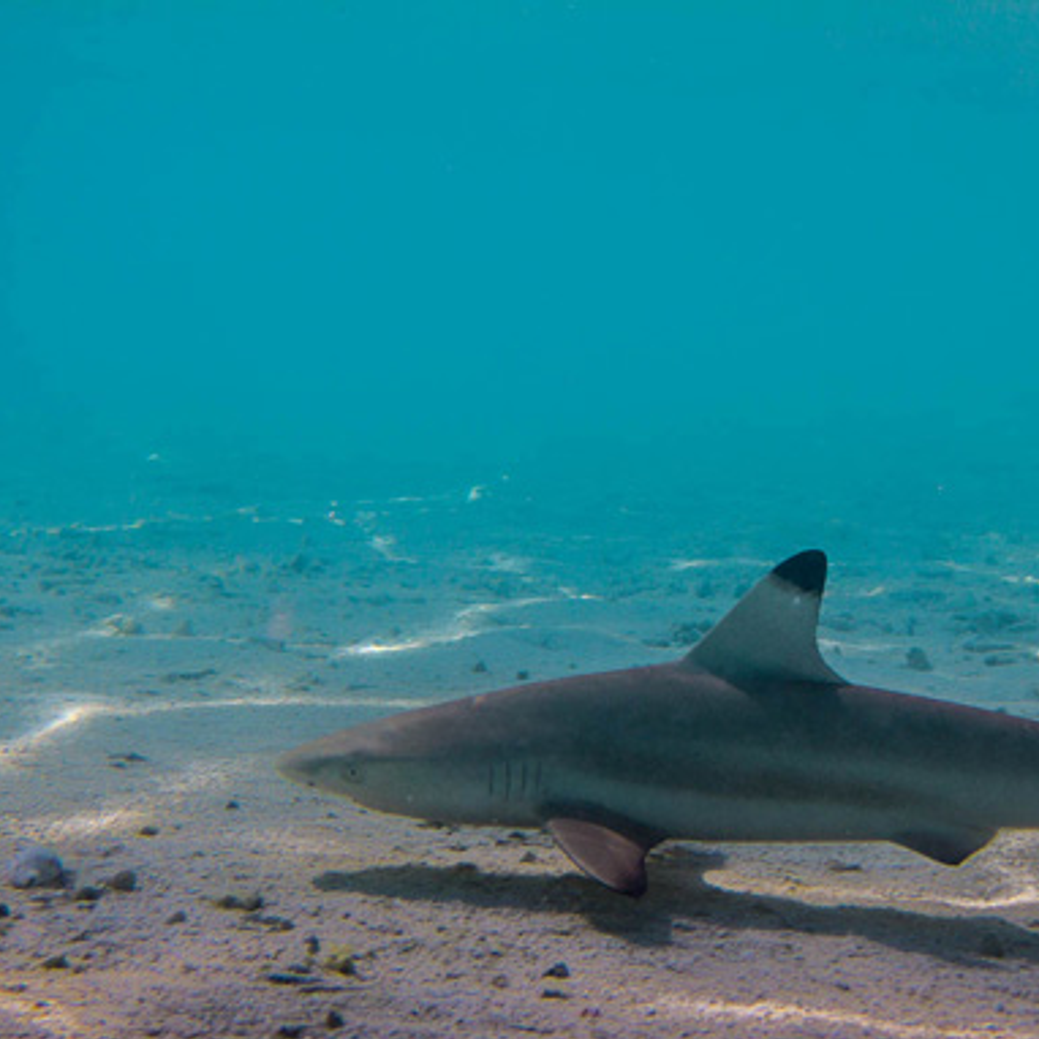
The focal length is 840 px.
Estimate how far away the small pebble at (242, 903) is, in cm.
300.1
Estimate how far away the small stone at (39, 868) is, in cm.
306.2
